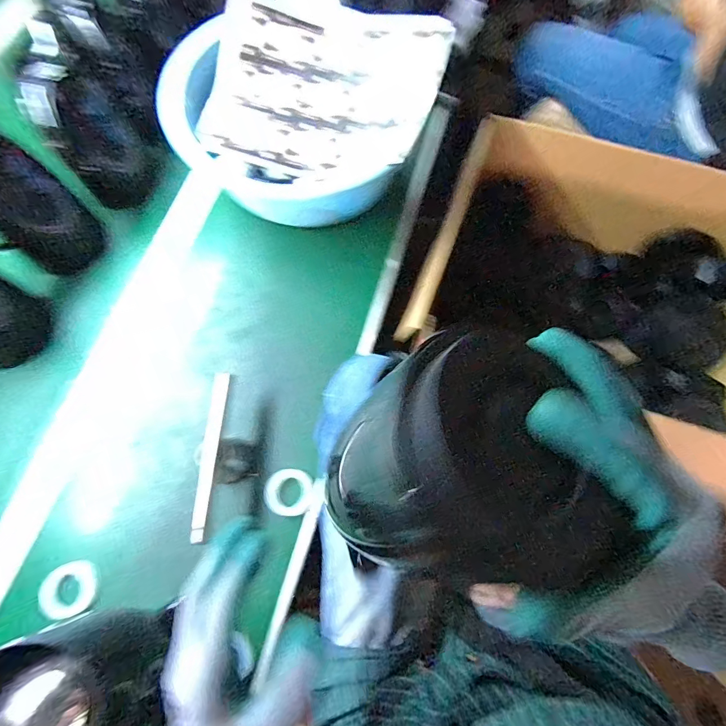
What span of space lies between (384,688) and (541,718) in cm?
14.7

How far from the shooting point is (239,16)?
2.037ft

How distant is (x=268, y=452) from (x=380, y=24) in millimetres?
688

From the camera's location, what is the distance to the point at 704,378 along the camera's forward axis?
777mm

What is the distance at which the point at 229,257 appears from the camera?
641 mm

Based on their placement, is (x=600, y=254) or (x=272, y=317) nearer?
(x=272, y=317)

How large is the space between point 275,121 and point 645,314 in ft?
2.827

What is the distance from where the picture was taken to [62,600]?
1.536 ft

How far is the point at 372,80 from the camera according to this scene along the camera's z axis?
24.65 inches

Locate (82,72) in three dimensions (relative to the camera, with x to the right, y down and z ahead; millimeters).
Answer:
(-379, -392, 538)

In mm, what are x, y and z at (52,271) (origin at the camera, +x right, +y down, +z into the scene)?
(-481, -141, 617)

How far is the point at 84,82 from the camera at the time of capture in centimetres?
54.4

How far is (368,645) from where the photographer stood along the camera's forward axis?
1.332ft

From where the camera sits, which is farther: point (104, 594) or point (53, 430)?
point (53, 430)

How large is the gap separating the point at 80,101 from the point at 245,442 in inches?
20.47

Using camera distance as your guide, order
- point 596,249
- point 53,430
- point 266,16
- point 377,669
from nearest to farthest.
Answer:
1. point 377,669
2. point 53,430
3. point 266,16
4. point 596,249

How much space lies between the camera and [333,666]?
1.374 ft

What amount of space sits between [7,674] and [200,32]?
2.660 feet

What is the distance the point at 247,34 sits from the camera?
62.7 cm

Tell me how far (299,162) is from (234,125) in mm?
117

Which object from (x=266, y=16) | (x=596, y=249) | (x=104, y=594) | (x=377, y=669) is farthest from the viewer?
(x=596, y=249)

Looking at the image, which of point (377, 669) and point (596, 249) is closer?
point (377, 669)

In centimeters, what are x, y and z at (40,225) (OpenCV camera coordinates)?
(-46.6, -19.8, 57.5)
